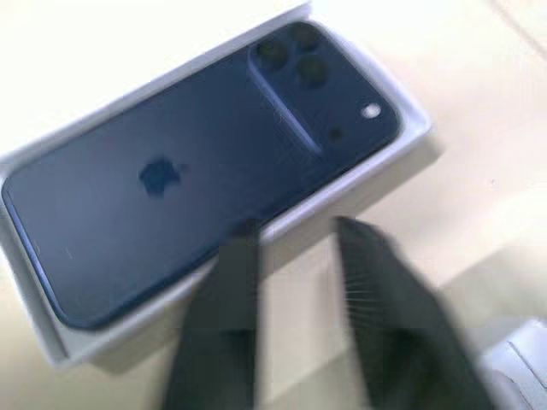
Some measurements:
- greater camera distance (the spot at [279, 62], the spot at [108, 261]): The spot at [279, 62]
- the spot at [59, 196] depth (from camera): 12.7 cm
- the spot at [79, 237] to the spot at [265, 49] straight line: 11.3 cm
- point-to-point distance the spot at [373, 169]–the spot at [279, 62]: 6.5 cm
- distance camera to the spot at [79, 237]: 12.1 cm
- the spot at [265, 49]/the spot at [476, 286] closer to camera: The spot at [476, 286]
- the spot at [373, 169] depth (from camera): 13.8 cm
